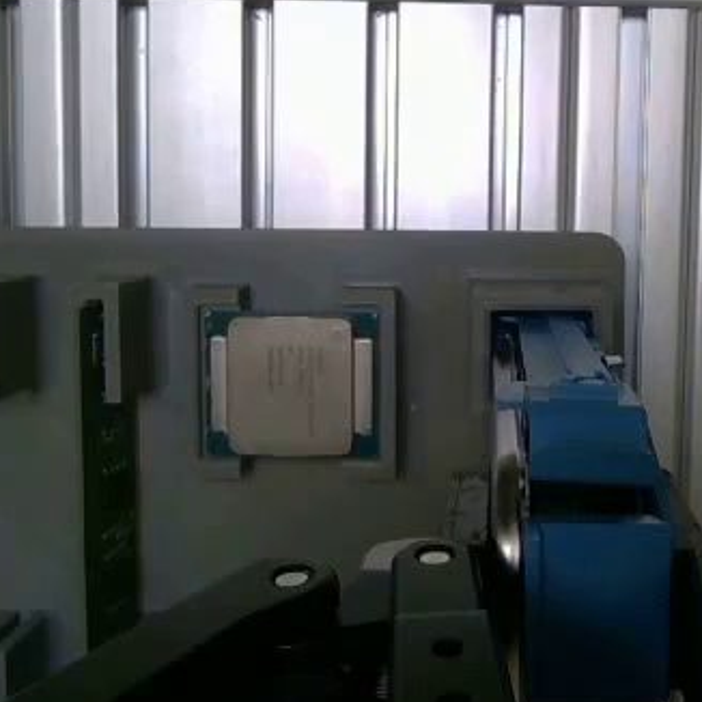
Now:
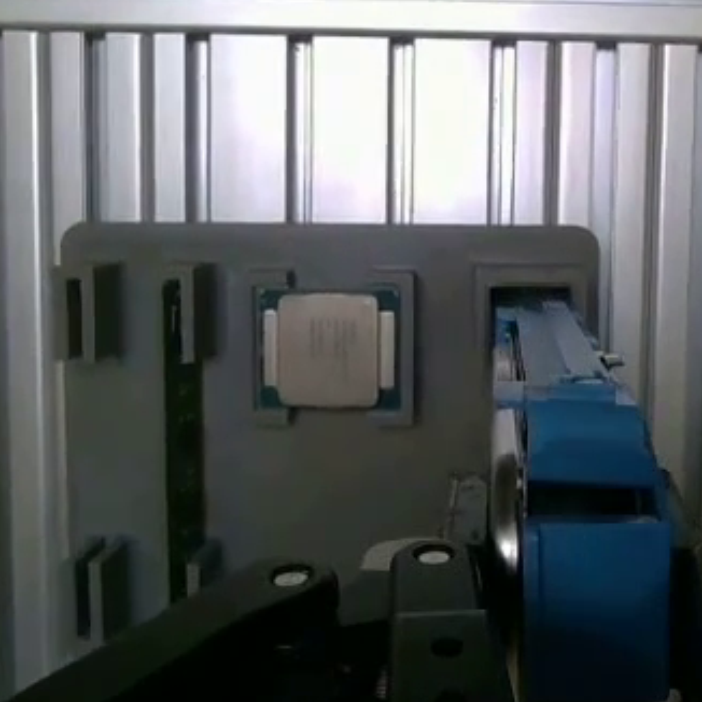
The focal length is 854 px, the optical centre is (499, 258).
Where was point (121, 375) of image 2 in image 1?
[34, 416]
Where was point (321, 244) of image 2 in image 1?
[283, 253]
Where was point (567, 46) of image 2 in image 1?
[585, 12]
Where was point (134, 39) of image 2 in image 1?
[55, 4]
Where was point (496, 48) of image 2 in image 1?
[499, 15]
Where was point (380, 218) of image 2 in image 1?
[357, 223]
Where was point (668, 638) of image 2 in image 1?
on the gripper
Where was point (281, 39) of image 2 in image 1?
[235, 4]
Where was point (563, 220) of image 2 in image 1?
[580, 226]
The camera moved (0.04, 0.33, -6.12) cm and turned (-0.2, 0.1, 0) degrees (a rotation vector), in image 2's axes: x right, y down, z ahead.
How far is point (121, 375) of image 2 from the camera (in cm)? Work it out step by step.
Same point in image 1: (34, 416)
Lens distortion: small
With the camera's turn undone = (34, 416) rotated by (0.2, -0.1, 0) degrees = (32, 413)
Shift in x = 32 − 121 = -89 px
Pixels from centre = 32 − 499 = -467 px
Depth = (focal length × move right − pixels from centre × move ahead) / shift = (854 × 0.04 − (-467) × (-6.12)) / (-89) = (34.16 − 2858.04) / (-89) = -2823.88 / (-89) = 31.7 cm
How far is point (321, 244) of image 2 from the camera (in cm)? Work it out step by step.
Same point in image 1: (283, 253)
Lens distortion: small
With the camera's turn undone = (283, 253) rotated by (0.2, -0.1, 0) degrees = (281, 250)
Shift in x = 281 − 321 = -40 px
Pixels from centre = 281 − 499 = -218 px
Depth = (focal length × move right − pixels from centre × move ahead) / shift = (854 × 0.04 − (-218) × (-6.12)) / (-40) = (34.16 − 1334.16) / (-40) = -1300 / (-40) = 32.5 cm
